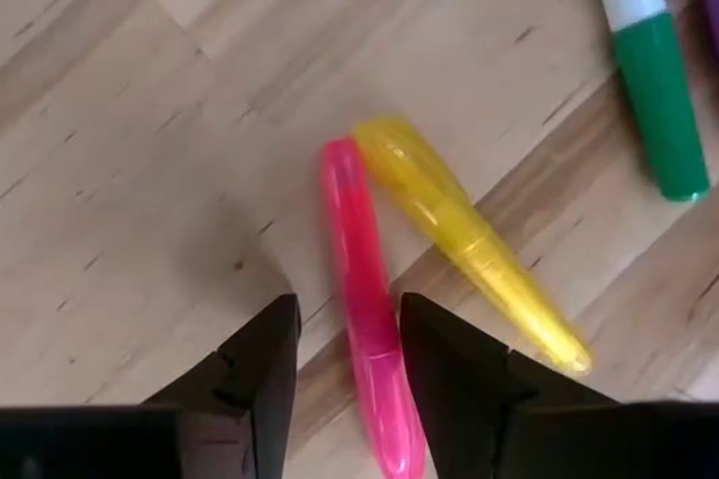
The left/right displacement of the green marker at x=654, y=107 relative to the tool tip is 76 millimetres to the right.
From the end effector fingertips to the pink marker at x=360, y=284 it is 8 millimetres.
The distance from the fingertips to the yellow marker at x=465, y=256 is 31 millimetres.
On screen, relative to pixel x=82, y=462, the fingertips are higher.
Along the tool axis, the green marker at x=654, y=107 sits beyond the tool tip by 18 millimetres.
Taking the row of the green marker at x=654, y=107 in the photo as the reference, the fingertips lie below it.
